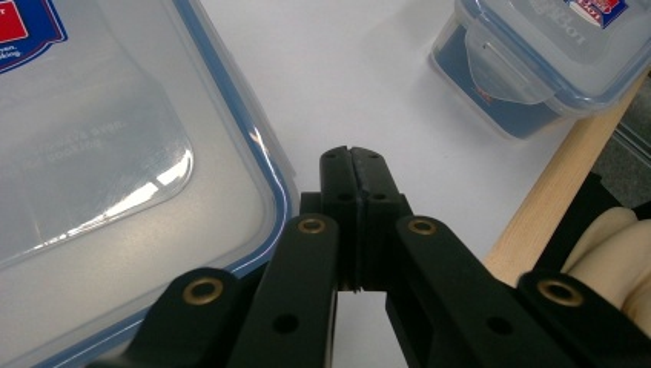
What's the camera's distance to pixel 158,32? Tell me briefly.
Looking through the camera, pixel 158,32 is about 176 mm away.
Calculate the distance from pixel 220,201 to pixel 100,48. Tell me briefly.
A straight line from pixel 220,201 to pixel 100,48 would be 102 mm long.
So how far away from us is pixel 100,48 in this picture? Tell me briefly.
Relative to the camera, pixel 100,48 sits at a depth of 167 mm.
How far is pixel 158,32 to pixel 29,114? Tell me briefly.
A string stretched from pixel 158,32 to pixel 29,114 would measure 72 mm.
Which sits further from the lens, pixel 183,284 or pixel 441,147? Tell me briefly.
Out of pixel 441,147 and pixel 183,284, the one further from the camera is pixel 441,147.
